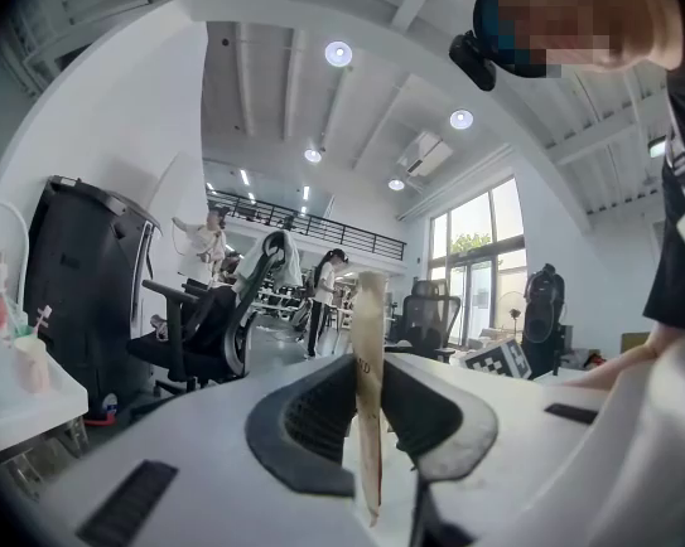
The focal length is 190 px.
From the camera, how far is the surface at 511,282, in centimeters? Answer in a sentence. The distance from the camera to the surface at 511,282 is 311.0 cm.
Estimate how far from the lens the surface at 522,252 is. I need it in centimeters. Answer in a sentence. The depth of the surface at 522,252 is 289.9 cm.
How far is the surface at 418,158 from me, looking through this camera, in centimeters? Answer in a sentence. From where the picture was taken, the surface at 418,158 is about 395.7 cm away.
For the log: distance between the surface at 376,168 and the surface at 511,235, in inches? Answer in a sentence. The surface at 376,168 and the surface at 511,235 are 183.2 in apart.
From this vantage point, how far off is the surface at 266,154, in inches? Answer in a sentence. The camera is separated from the surface at 266,154 by 219.8 in.
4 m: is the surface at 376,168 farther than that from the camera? Yes
